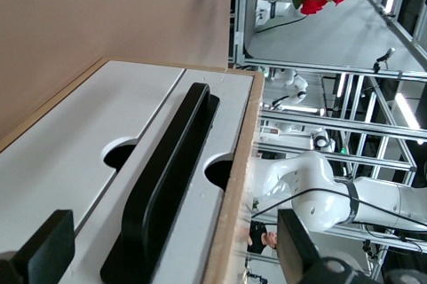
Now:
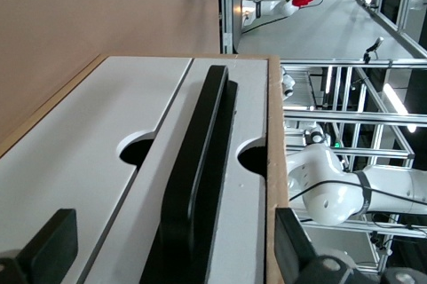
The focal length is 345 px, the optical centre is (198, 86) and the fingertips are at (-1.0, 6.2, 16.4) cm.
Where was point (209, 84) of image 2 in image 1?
[188, 100]
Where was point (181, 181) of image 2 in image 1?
[143, 189]
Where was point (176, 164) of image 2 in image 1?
[142, 173]
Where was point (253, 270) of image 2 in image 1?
[195, 269]
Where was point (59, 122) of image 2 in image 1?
[56, 122]
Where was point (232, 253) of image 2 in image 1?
[180, 253]
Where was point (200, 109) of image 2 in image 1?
[174, 124]
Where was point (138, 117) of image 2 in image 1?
[126, 123]
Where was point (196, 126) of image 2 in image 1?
[168, 140]
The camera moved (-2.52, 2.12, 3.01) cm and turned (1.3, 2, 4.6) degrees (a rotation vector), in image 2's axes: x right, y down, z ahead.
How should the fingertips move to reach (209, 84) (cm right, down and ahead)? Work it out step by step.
In image 1: (188, 100)
Lens distortion: small
Without the rotation = (188, 100) rotated by (-1.3, -2, -4.6) degrees = (177, 109)
Disparity in x = 177 - 209 = -32 px
Pixels from centre = 177 - 198 = -21 px
Depth = (focal length · move right - pixels from centre · move ahead) / disparity = (345 · (-2.52) - (-21) · 3.01) / (-32) = (-869.4 - (-63.21)) / (-32) = -806.19 / (-32) = 25.2 cm
Right of the camera = (x - centre x) · depth / focal length = (209 - 198) · 25.2 / 345 = 0.8 cm
Down from the camera = (y - centre y) · depth / focal length = (84 - 86) · 25.2 / 345 = -0.1 cm
From the fingertips = (right, down, depth) - fingertips = (0.8, -0.1, 25.2) - (-1.0, 6.2, 16.4) = (1.8, -6.3, 8.8) cm
Would closing now pinch that exact spot? no
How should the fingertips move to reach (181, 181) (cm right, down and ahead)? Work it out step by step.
In image 1: (143, 189)
Lens distortion: small
Without the rotation = (143, 189) rotated by (-1.3, -2, -4.6) degrees = (139, 203)
Disparity in x = 139 - 181 = -42 px
Pixels from centre = 139 - 198 = -59 px
Depth = (focal length · move right - pixels from centre · move ahead) / disparity = (345 · (-2.52) - (-59) · 3.01) / (-42) = (-869.4 - (-177.59)) / (-42) = -691.81 / (-42) = 16.5 cm
Right of the camera = (x - centre x) · depth / focal length = (181 - 198) · 16.5 / 345 = -0.8 cm
Down from the camera = (y - centre y) · depth / focal length = (181 - 86) · 16.5 / 345 = 4.5 cm
From the fingertips = (right, down, depth) - fingertips = (-0.8, 4.5, 16.5) - (-1.0, 6.2, 16.4) = (0.2, -1.7, 0.1) cm
Would closing now pinch that exact spot? maybe
